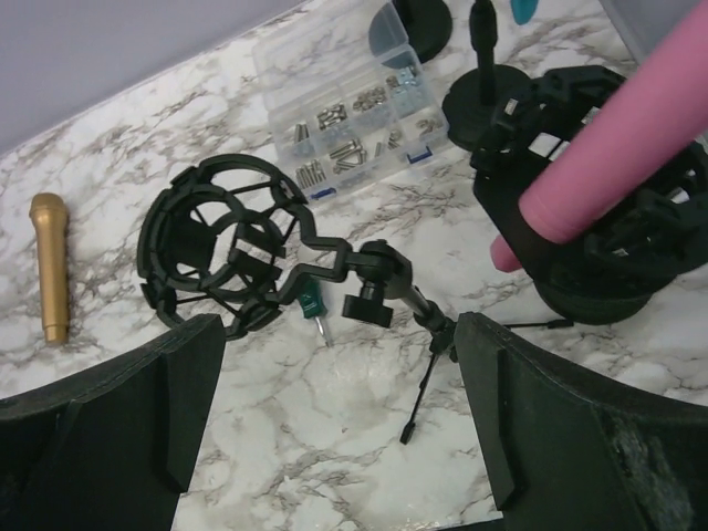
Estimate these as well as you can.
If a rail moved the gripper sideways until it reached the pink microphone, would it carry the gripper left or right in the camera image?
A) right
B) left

A)

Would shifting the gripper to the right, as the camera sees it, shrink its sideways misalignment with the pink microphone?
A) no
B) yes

B)

